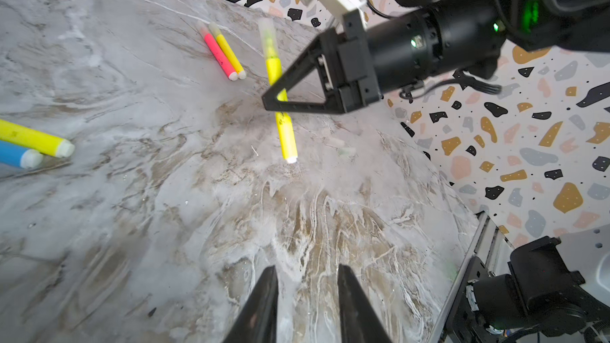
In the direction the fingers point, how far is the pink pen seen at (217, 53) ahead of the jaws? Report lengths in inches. 13.9 inches
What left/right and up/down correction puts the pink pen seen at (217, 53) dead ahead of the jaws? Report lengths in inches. 6.0 inches to the left, 2.2 inches up
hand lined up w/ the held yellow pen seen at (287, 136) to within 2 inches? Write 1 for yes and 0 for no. 1
